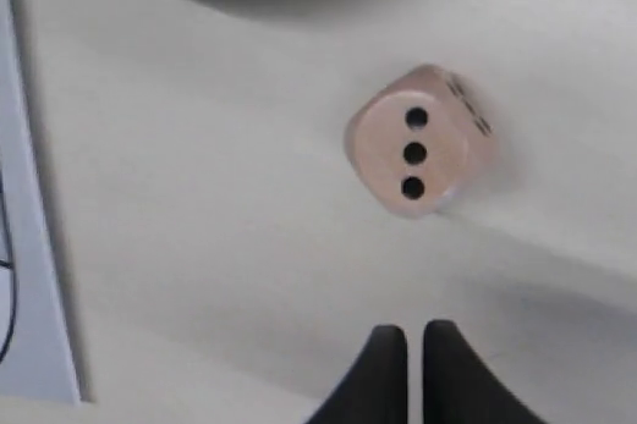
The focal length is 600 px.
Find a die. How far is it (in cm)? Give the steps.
Position in the image: (418, 141)
Endpoints: (380, 90), (459, 189)
Apparent size = sqrt((459 - 380)^2 + (189 - 90)^2) = 127 px
True size: about 3.0 cm
Depth = focal length * true size / apparent size = 600 * 3.0 / 127 = 14.2 cm
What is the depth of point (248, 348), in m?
0.20
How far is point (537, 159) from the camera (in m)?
0.16
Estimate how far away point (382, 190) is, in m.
0.14
